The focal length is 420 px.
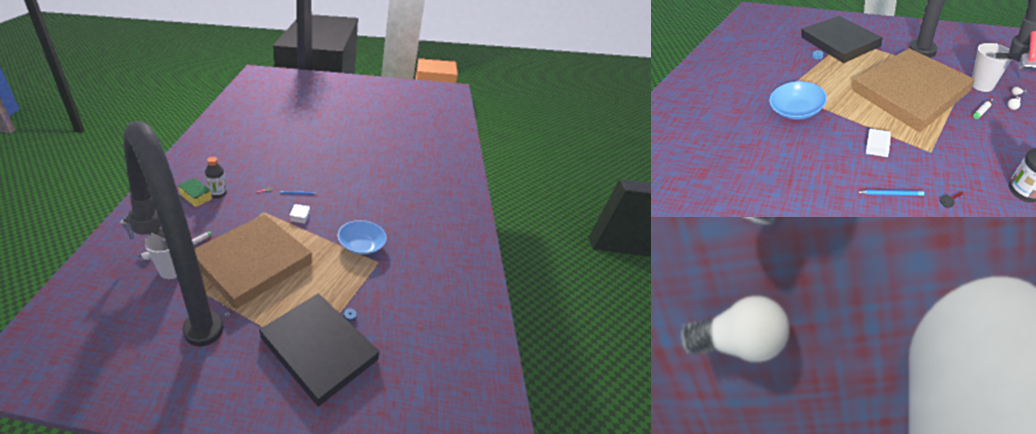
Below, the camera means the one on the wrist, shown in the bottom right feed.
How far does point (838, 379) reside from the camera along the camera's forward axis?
16.5 cm

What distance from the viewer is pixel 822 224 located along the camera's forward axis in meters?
0.132

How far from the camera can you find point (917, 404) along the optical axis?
0.120 meters

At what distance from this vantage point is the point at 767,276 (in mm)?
142

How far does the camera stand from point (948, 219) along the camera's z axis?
132mm

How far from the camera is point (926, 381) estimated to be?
0.396 ft

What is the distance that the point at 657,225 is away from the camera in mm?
131

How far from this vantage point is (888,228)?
13.3cm
